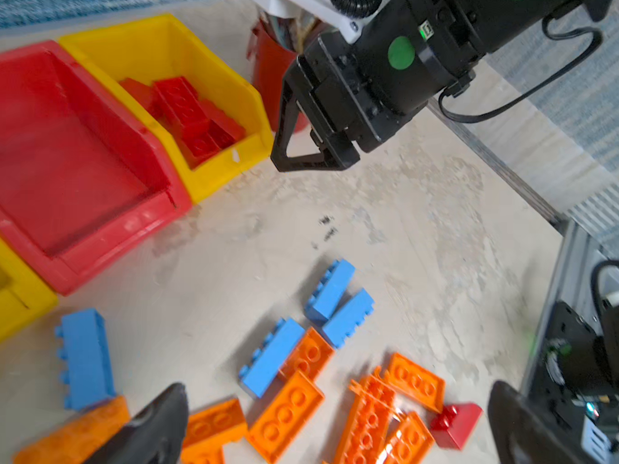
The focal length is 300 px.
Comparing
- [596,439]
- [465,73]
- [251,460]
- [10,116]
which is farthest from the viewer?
[596,439]

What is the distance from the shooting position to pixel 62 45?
29.6cm

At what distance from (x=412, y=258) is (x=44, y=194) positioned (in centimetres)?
40.2

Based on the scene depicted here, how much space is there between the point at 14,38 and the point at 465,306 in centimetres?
63.0

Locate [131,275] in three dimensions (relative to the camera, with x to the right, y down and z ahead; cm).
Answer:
(-16.3, 3.7, 30.2)

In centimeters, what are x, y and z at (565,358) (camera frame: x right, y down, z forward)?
(31.9, 14.6, 35.6)

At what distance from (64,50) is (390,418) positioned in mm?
447

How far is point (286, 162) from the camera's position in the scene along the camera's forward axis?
0.24 metres

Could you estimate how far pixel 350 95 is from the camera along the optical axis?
165 mm

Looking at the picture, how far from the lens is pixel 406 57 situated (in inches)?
6.22

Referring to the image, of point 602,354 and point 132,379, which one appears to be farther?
point 602,354

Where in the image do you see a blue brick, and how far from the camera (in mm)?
(83, 358), 240 mm

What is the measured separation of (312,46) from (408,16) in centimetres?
5.2

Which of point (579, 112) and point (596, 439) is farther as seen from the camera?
point (579, 112)

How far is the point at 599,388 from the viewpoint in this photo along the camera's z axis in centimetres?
32.3

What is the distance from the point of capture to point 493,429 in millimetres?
92

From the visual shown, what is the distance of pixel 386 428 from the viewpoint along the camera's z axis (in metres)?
0.30

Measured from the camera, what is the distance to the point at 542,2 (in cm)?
12.1
